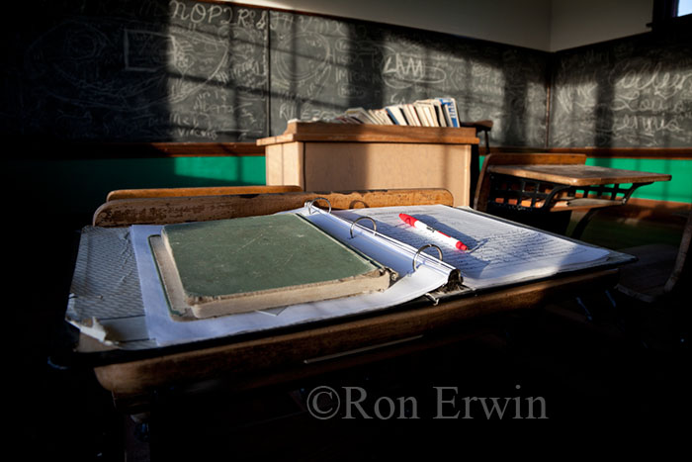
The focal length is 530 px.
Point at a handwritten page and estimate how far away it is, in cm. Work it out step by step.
Position in the image: (484, 243)
Endpoints: (332, 212), (603, 259)
Apparent size = √((603 - 332)² + (259 - 212)²) = 275 px
Real size ≈ 28.8 cm
Distance from the camera = focal length · real size / apparent size = 530 · 28.8 / 275 = 55.5 cm
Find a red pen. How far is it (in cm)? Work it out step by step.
Position in the image: (433, 231)
Endpoints: (398, 214), (468, 249)
Apparent size = √((468 - 398)² + (249 - 214)²) = 78 px
Real size ≈ 9.1 cm
Distance from the camera = focal length · real size / apparent size = 530 · 9.1 / 78 = 61.8 cm
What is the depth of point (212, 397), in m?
0.41
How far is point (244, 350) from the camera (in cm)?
36.7
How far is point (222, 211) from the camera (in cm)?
63.9
